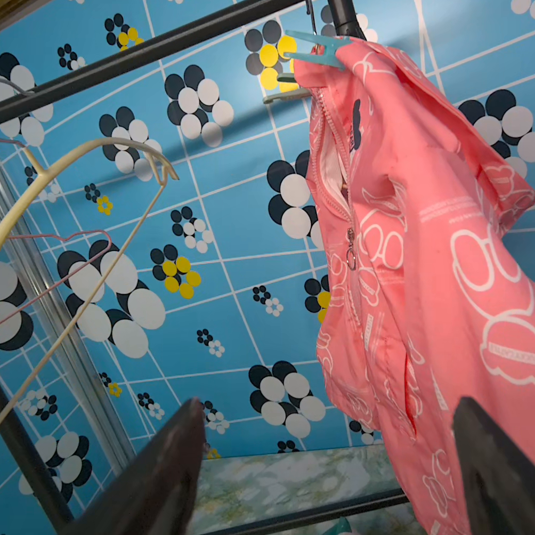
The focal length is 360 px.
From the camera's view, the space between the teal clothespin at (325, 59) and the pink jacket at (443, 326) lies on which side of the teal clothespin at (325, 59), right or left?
right
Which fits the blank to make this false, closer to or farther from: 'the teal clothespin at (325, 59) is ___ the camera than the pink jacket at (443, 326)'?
closer to
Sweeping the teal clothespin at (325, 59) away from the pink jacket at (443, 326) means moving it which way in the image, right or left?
left
